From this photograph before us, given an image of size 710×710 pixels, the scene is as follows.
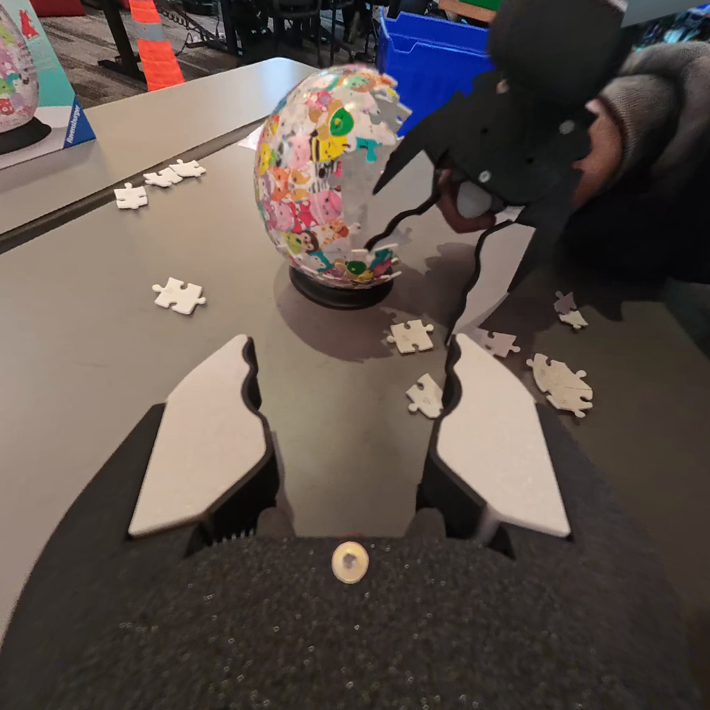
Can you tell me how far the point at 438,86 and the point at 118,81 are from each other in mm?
2797

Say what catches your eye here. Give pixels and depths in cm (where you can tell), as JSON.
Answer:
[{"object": "smooth grey counter", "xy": [96, 365], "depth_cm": 18.5}, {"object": "round black stand", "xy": [340, 294]}, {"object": "puzzle ball", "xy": [307, 173], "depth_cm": 15.1}, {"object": "teal-and-blue cardboard box", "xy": [42, 84], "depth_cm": 28.0}]

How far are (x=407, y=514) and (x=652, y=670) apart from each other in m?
0.128

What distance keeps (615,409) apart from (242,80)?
26.92 inches

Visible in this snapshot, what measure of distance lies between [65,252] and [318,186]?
22.5 centimetres

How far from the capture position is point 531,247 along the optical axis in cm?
18.5

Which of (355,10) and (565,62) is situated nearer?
(565,62)

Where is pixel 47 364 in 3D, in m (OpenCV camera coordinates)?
(-0.188, 0.006, 0.182)

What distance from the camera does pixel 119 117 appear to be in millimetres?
369

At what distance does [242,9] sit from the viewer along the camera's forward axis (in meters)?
2.390

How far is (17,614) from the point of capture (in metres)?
0.047

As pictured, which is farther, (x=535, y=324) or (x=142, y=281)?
(x=535, y=324)

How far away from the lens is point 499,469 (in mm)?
68

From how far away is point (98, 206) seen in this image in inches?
10.62

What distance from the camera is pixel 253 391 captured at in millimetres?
100

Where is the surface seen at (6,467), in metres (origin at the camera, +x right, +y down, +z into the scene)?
(-0.174, 0.057, 0.149)

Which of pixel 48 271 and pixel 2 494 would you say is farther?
pixel 48 271

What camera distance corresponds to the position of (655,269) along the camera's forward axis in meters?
0.288
